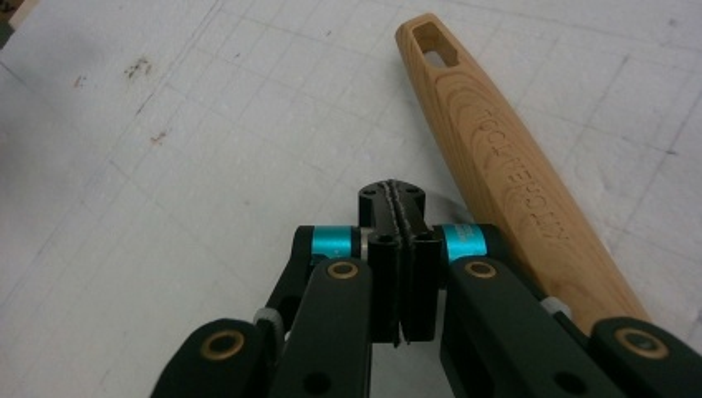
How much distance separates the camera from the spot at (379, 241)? 76 mm
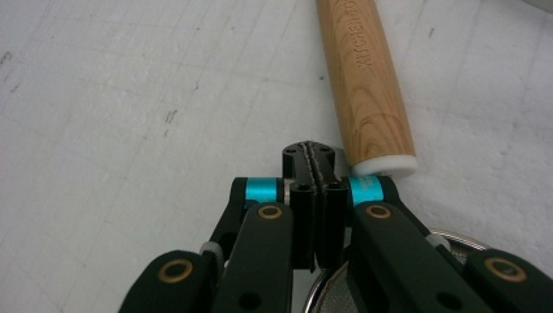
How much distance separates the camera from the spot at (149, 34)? 182 mm
